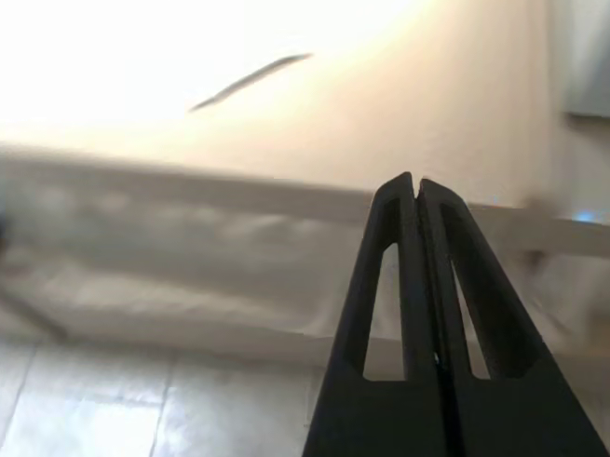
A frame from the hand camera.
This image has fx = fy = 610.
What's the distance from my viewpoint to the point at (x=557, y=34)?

The point at (x=557, y=34) sits about 24.0 in away.

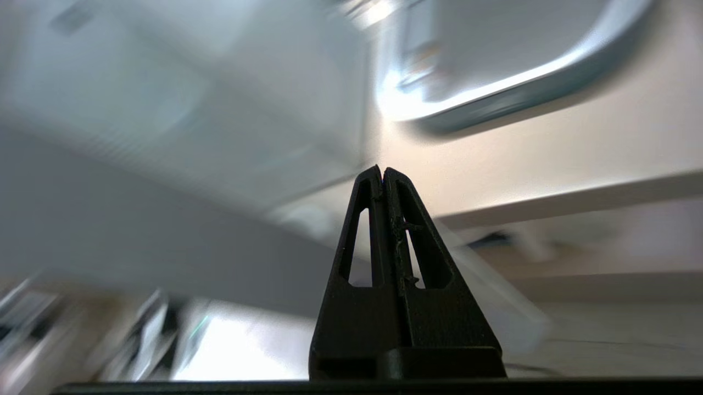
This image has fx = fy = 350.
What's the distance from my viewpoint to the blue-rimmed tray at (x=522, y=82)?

The blue-rimmed tray at (x=522, y=82) sits about 16.8 in away.

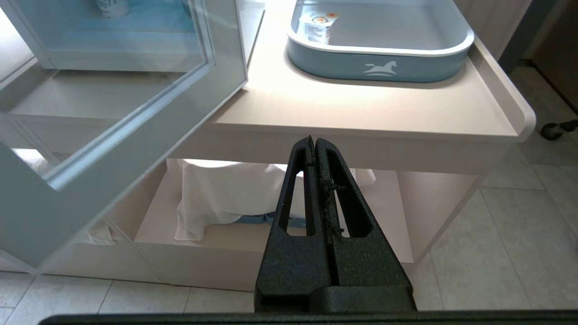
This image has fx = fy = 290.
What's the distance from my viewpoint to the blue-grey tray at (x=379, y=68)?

The blue-grey tray at (x=379, y=68) sits about 20.1 in away.

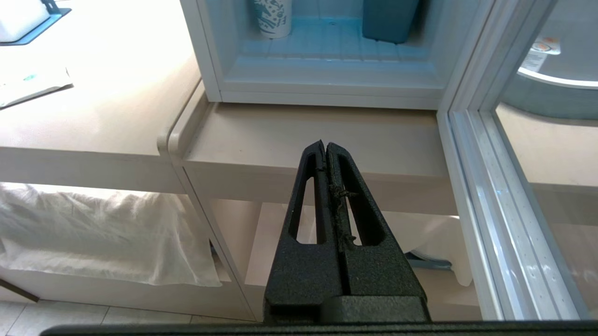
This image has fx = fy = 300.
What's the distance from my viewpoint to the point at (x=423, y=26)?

The point at (x=423, y=26) sits about 18.8 in away.

